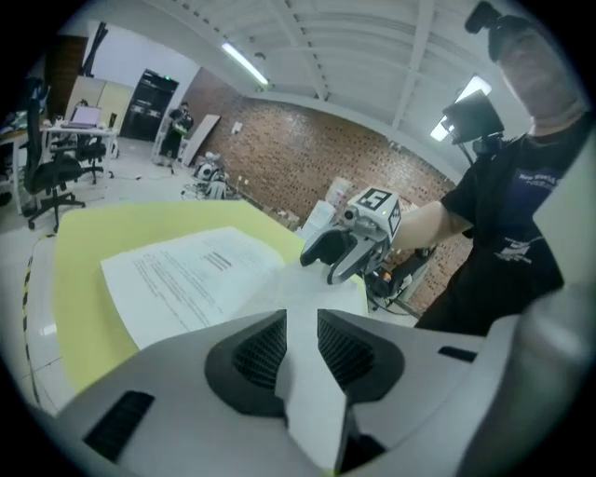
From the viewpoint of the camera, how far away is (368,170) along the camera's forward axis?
7.082ft

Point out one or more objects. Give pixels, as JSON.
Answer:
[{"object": "white page", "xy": [185, 279]}]

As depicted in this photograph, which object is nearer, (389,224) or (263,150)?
(389,224)

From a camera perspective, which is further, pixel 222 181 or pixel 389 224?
pixel 222 181

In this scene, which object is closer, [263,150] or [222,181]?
[222,181]

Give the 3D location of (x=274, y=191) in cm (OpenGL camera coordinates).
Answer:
(-58.0, 103.9, -288.1)

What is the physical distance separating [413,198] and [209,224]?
9.063 feet

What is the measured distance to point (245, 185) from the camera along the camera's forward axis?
3.115 metres

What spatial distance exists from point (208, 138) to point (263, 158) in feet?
8.077

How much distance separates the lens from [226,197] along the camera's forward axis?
2.299 m

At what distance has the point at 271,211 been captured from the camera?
7.884 ft

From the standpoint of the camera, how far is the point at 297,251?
0.452 m

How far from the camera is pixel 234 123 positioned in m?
2.933

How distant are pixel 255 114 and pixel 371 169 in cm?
304.8

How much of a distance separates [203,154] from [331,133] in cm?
383.5

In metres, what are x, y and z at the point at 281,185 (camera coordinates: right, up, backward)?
(-0.410, 1.128, -2.797)

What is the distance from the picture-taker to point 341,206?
7.991 feet

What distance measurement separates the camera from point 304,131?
7.914ft
